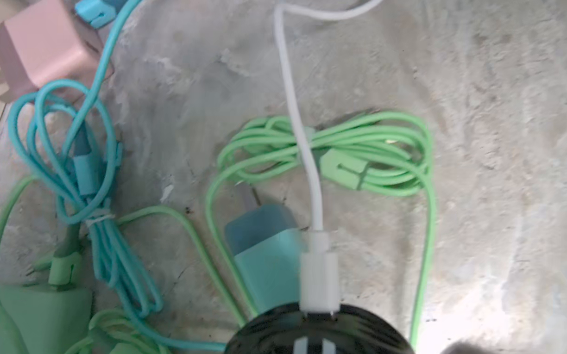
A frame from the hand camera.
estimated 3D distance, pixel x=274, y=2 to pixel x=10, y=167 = 186 mm
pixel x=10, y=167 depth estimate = 212 mm
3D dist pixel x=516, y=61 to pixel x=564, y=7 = 36 mm
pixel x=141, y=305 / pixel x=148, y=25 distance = 154 mm
